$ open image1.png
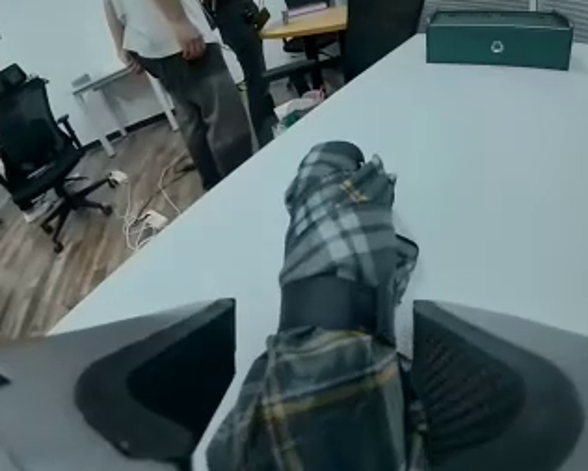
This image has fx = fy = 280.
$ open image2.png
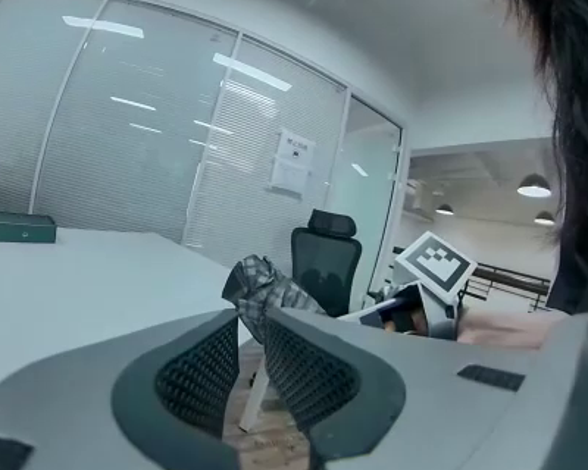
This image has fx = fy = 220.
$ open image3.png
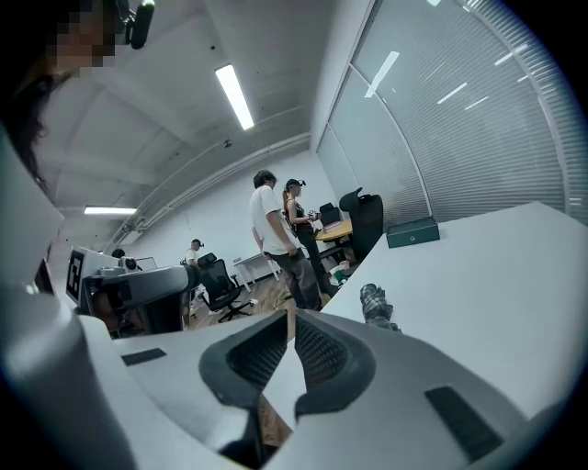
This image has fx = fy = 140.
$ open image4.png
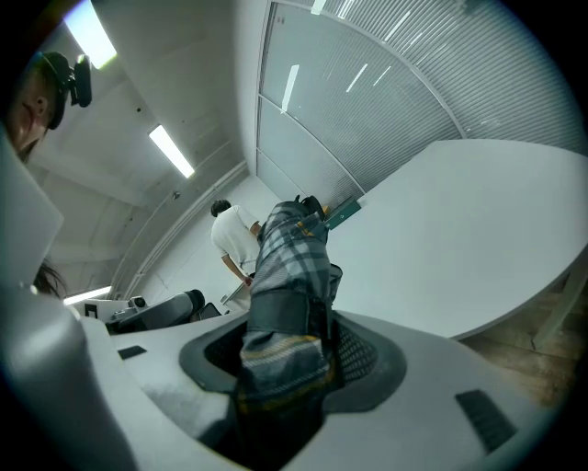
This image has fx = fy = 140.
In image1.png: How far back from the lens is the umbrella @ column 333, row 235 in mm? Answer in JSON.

{"estimate_mm": 123}

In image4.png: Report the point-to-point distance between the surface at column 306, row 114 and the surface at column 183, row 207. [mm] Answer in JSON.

{"estimate_mm": 3277}

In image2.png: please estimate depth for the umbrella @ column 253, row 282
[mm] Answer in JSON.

{"estimate_mm": 241}

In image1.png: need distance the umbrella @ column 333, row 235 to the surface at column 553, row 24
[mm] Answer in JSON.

{"estimate_mm": 472}

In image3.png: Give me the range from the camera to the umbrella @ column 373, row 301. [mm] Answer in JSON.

{"estimate_mm": 271}

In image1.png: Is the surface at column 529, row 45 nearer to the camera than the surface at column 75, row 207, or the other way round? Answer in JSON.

{"estimate": "surface at column 529, row 45"}

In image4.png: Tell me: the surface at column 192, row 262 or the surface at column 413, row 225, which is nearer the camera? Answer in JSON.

{"estimate": "surface at column 413, row 225"}

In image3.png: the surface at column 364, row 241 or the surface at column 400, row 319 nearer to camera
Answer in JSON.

{"estimate": "surface at column 400, row 319"}

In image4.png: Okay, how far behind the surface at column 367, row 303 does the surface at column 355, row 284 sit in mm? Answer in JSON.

{"estimate_mm": 81}

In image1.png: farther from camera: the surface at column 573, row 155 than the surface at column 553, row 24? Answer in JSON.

{"estimate": false}

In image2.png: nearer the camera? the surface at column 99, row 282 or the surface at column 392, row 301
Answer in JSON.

{"estimate": "surface at column 392, row 301"}

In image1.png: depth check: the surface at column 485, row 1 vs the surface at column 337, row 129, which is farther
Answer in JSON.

{"estimate": "surface at column 485, row 1"}

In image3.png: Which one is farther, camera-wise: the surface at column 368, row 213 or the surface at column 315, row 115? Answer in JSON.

{"estimate": "surface at column 315, row 115"}

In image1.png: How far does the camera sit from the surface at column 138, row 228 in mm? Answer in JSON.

{"estimate_mm": 1506}

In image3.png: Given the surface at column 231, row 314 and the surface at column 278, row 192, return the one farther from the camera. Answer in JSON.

{"estimate": "surface at column 278, row 192"}

